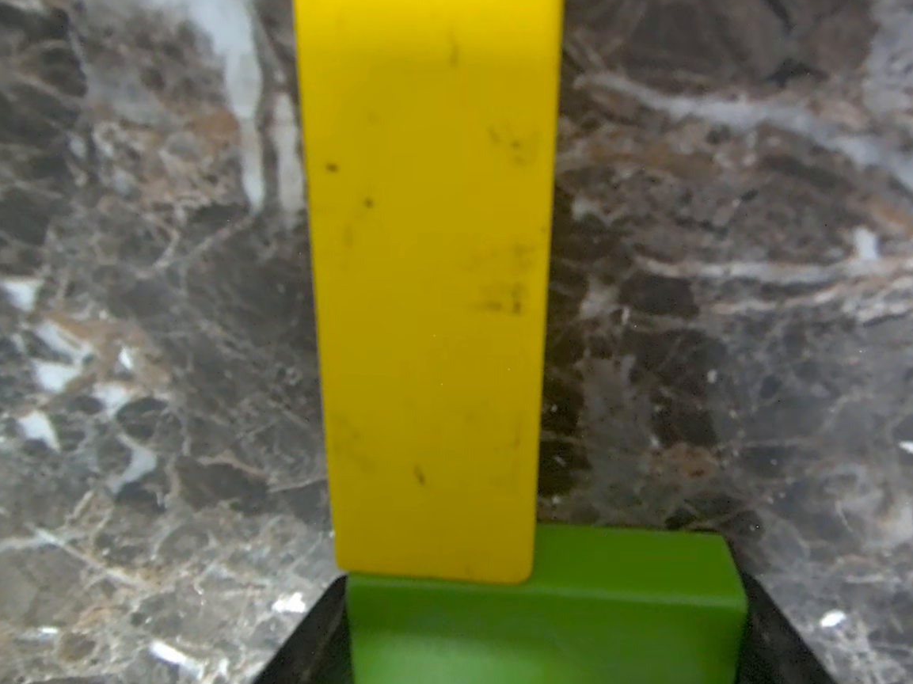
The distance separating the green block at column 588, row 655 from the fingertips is 1.6 cm.
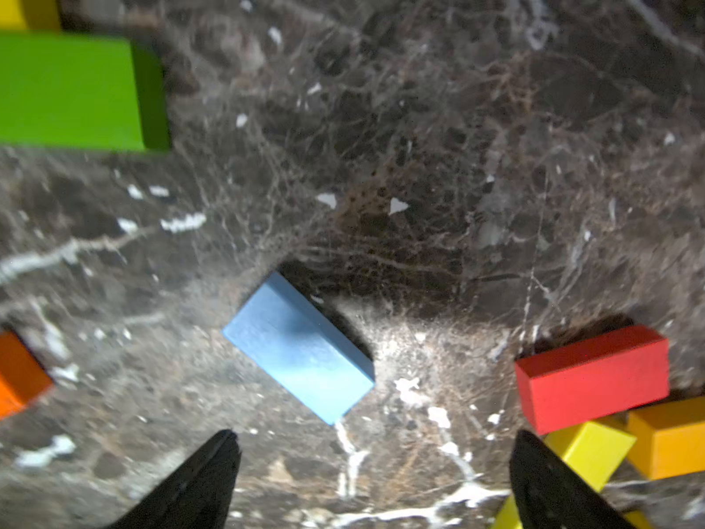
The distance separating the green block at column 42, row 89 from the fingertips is 14.6 cm.
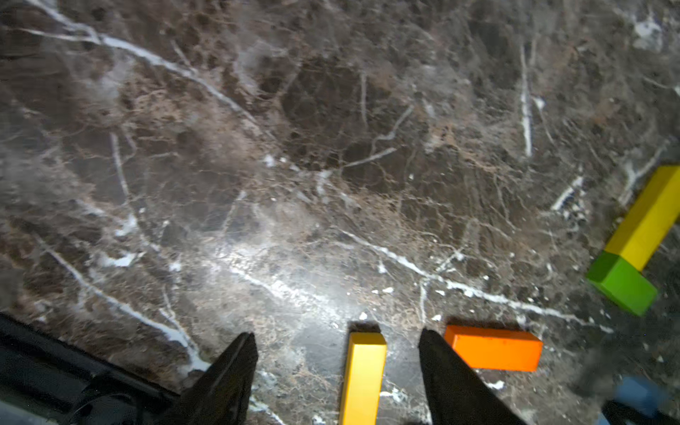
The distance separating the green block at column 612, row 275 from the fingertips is 28.0 cm.
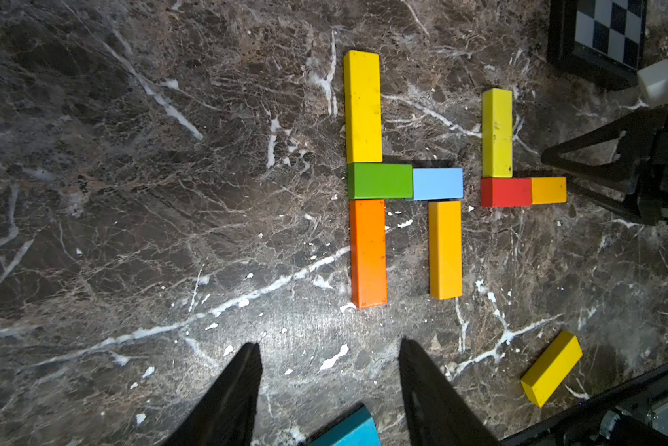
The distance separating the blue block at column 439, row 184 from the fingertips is 21.0 cm.
